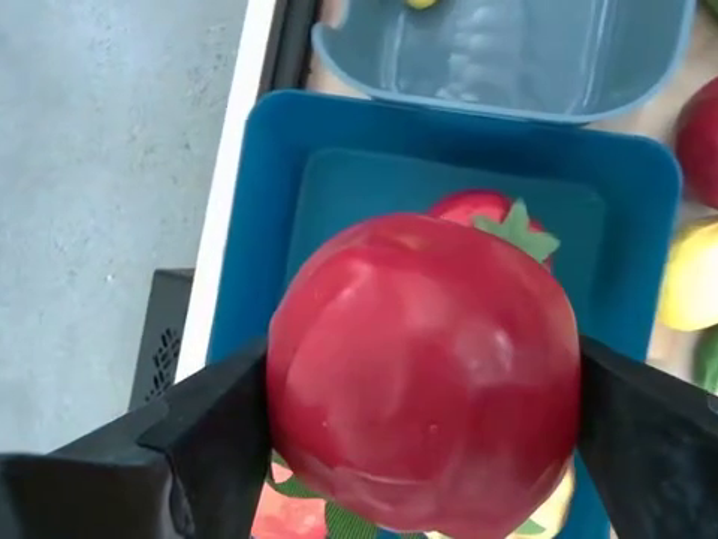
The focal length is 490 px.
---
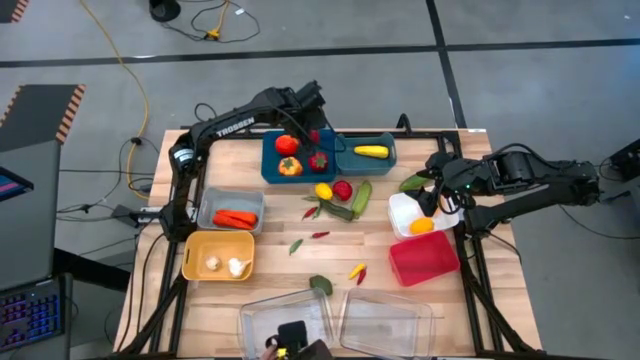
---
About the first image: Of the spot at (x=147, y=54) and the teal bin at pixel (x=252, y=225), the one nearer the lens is the teal bin at pixel (x=252, y=225).
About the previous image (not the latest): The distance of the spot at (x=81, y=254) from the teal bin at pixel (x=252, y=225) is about 120 cm.
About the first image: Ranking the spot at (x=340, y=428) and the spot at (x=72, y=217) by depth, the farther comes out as the spot at (x=72, y=217).
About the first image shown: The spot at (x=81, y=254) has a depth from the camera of 125 cm.
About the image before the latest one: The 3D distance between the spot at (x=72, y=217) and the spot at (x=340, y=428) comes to 139 cm.
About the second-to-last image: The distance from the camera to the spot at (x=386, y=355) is 8 cm.
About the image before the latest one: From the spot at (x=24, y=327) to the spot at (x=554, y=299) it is 151 cm.
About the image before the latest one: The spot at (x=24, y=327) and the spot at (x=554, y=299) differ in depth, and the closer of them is the spot at (x=554, y=299).
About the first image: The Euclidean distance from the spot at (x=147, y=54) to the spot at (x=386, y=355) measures 137 cm.
